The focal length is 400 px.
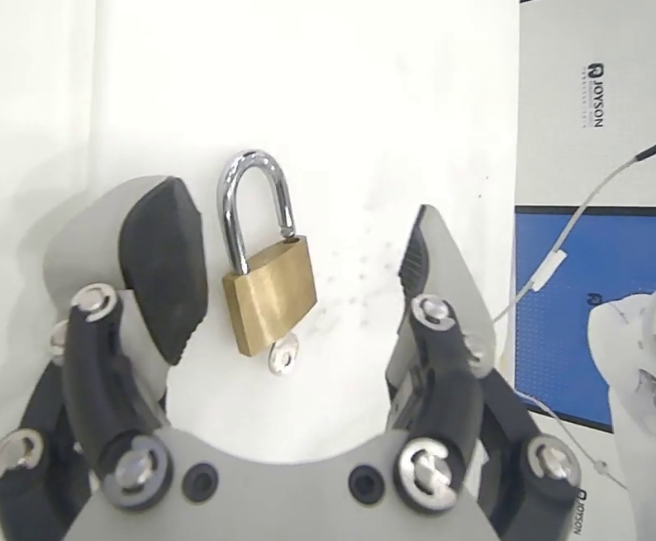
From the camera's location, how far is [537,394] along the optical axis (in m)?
3.407

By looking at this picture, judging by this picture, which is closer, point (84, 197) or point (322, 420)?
point (84, 197)

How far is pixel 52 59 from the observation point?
0.296 feet

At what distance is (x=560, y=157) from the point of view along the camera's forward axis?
9.335ft

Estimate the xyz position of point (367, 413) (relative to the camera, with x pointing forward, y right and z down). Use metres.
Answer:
(0.276, 0.025, 0.093)

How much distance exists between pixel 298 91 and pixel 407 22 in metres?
0.132

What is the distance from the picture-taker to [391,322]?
0.282 m

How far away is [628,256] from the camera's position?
2741 millimetres

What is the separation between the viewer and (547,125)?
2.829m

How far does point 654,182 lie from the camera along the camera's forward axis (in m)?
2.528

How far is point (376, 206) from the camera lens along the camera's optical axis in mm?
243

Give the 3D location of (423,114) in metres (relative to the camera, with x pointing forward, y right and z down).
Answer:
(0.284, 0.071, -0.114)

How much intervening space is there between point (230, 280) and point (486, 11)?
0.415 m

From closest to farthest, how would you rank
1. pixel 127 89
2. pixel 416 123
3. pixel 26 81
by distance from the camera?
pixel 26 81 → pixel 127 89 → pixel 416 123

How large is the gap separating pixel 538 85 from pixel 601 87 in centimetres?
39.1

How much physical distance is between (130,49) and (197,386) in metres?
0.121

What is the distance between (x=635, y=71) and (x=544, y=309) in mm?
1731

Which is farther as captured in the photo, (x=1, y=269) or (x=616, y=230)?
(x=616, y=230)

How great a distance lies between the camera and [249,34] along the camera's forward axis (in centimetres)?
14.2

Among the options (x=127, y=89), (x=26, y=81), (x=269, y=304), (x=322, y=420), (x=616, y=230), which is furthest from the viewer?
(x=616, y=230)

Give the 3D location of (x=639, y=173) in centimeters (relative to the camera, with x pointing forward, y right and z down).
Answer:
(256.4, 198.6, -60.9)

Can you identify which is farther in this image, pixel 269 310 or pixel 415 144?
pixel 415 144

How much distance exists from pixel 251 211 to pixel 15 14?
100mm
